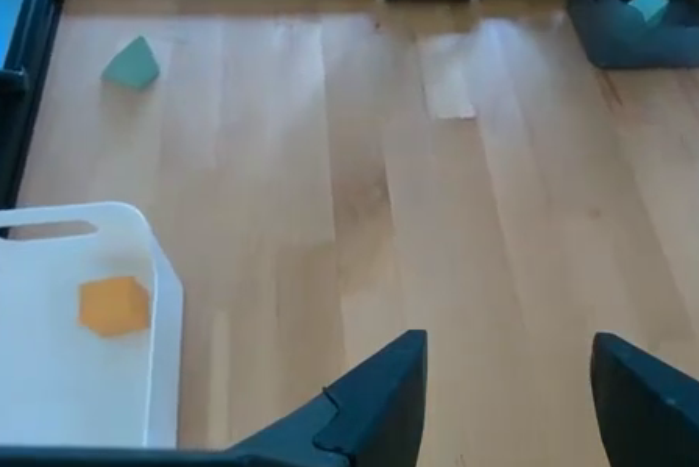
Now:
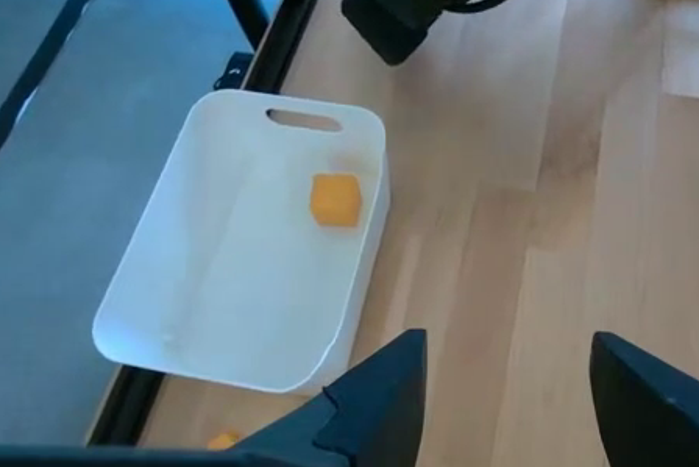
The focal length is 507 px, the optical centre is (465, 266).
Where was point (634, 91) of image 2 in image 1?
[405, 123]
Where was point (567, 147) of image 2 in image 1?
[355, 189]
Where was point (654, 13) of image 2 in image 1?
[407, 51]
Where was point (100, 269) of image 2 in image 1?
out of view
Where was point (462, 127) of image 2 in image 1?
[244, 194]
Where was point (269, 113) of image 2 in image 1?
out of view
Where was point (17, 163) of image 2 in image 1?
out of view
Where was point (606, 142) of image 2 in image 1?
[391, 176]
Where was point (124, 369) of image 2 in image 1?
out of view
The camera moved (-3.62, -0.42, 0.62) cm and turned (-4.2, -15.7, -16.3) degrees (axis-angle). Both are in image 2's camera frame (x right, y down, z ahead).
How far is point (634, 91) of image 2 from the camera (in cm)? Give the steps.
Match in image 1: (405, 123)
Lens distortion: small
With the camera's turn undone = (405, 123) rotated by (4.2, 15.7, 16.3) degrees = (593, 88)
Parallax in x = 593 − 634 = -41 px
Pixels from centre = 593 − 465 = 128 px
Depth = (focal length × move right − pixels from centre × move ahead) ÷ parallax = (507 × (-3.62) − 128 × 0.62) ÷ (-41) = (-1835.34 − 79.36) ÷ (-41) = -1914.7 ÷ (-41) = 46.7 cm
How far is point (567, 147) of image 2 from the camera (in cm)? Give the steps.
Match in image 1: (355, 189)
Lens distortion: small
With the camera's turn undone = (355, 189) rotated by (4.2, 15.7, 16.3) degrees = (525, 144)
Parallax in x = 525 − 567 = -42 px
Pixels from centre = 525 − 465 = 60 px
Depth = (focal length × move right − pixels from centre × move ahead) ÷ parallax = (507 × (-3.62) − 60 × 0.62) ÷ (-42) = (-1835.34 − 37.2) ÷ (-42) = -1872.54 ÷ (-42) = 44.6 cm
